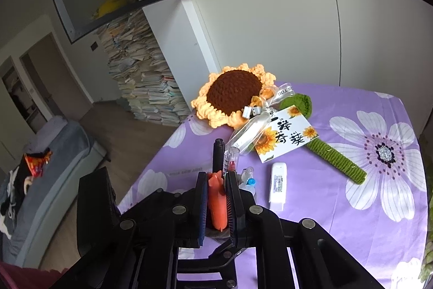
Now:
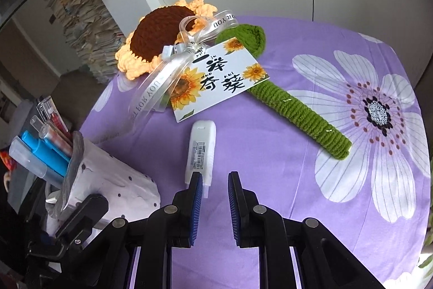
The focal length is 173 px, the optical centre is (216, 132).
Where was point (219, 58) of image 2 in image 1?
[286, 121]
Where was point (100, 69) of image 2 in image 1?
[140, 105]
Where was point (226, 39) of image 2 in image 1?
[287, 106]
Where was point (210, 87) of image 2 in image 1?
[283, 141]
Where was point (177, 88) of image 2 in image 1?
[259, 140]
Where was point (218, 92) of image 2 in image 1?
[288, 144]
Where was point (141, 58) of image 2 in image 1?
[220, 111]
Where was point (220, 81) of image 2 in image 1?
[289, 137]
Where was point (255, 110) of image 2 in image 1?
[308, 157]
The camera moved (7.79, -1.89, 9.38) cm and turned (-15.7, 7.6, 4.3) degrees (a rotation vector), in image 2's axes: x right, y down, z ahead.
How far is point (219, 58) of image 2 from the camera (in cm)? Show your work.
Match in image 1: (286, 121)
Lens distortion: too large to triangulate
Depth by eye ≈ 19.6 cm
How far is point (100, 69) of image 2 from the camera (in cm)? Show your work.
Match in image 1: (140, 105)
Lens distortion: too large to triangulate
Depth by eye ≈ 114.6 cm
